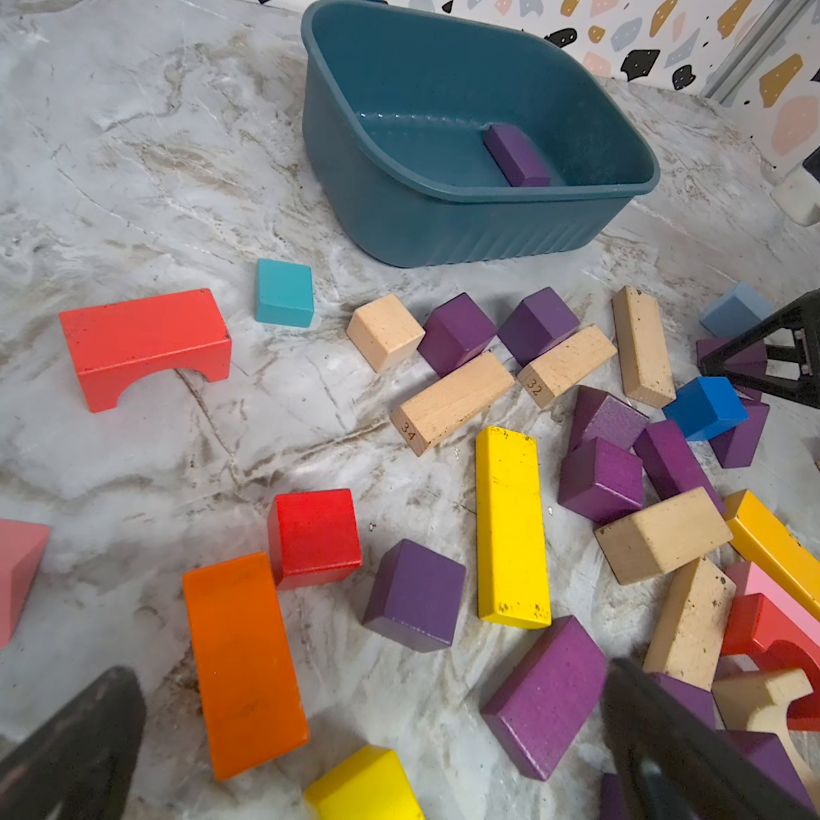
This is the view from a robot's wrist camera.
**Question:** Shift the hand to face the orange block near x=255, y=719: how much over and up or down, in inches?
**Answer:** left by 1.4 / down by 2.0

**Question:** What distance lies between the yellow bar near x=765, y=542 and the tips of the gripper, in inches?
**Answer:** 11.1

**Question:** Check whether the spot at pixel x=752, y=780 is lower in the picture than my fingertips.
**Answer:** yes

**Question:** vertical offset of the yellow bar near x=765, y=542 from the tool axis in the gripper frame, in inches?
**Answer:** down by 3.5

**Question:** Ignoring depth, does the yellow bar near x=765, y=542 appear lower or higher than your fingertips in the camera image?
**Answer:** higher

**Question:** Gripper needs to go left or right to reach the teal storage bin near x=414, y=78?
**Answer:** right

